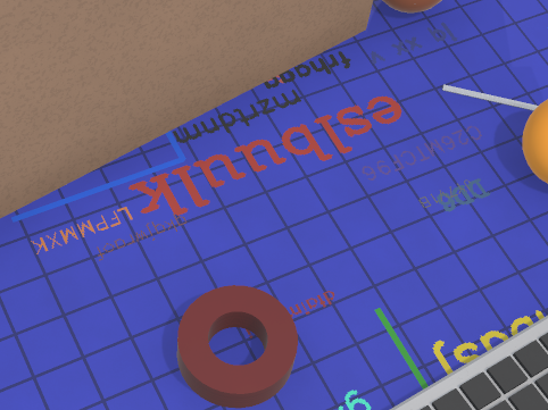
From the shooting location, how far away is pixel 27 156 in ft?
1.957

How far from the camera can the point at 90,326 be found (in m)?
0.593

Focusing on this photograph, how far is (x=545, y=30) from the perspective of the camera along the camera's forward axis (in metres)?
0.748

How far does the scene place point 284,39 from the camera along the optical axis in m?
0.675

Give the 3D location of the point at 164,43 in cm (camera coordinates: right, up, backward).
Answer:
(-6.1, 8.9, -59.9)

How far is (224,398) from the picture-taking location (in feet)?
1.852

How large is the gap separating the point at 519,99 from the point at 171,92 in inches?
9.20

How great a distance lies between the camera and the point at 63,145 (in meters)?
0.610

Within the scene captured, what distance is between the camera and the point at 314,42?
27.62 inches

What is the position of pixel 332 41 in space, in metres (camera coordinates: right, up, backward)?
(0.039, 0.108, -0.715)

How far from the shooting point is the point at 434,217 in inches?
25.74

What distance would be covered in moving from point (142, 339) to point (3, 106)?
0.145 meters

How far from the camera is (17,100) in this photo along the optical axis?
1.822 ft

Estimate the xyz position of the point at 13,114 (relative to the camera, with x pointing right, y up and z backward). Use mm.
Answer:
(-135, 47, -561)
